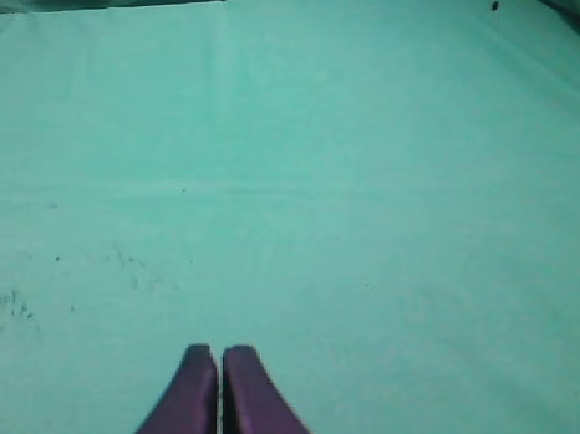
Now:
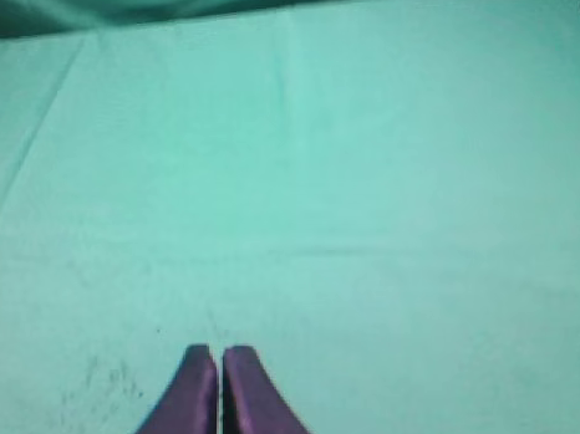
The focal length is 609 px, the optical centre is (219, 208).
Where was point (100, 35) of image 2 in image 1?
[28, 16]
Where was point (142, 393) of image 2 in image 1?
[32, 315]
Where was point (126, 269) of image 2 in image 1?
[29, 206]
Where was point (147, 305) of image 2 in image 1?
[48, 237]
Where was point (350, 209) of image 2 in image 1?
[266, 157]
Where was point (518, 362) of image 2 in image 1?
[422, 280]
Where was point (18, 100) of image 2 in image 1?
out of view
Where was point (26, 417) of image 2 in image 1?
out of view
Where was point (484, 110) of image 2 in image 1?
[400, 81]
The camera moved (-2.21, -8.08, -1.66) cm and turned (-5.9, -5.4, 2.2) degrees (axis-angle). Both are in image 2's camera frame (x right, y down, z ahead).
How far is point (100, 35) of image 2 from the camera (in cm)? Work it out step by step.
Same point in image 1: (28, 16)
Lens distortion: small
Corrected for the turn = (28, 16) rotated by (5.9, 5.4, -2.2) degrees = (75, -43)
Parallax in y = -43 − 35 = -78 px
Pixels from centre = -43 − 208 = -251 px
Depth = (focal length × move down − pixels from centre × move ahead) ÷ parallax = (609 × (-8.08) − (-251) × (-1.66)) ÷ (-78) = (-4920.72 − 416.66) ÷ (-78) = -5337.38 ÷ (-78) = 68.4 cm
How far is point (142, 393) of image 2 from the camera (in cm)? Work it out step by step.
Same point in image 1: (32, 315)
Lens distortion: small
Corrected for the turn = (32, 315) rotated by (5.9, 5.4, -2.2) degrees = (98, 255)
Parallax in y = 255 − 393 = -138 px
Pixels from centre = 255 − 208 = 47 px
Depth = (focal length × move down − pixels from centre × move ahead) ÷ parallax = (609 × (-8.08) − 47 × (-1.66)) ÷ (-138) = (-4920.72 − (-78.02)) ÷ (-138) = -4842.7 ÷ (-138) = 35.1 cm
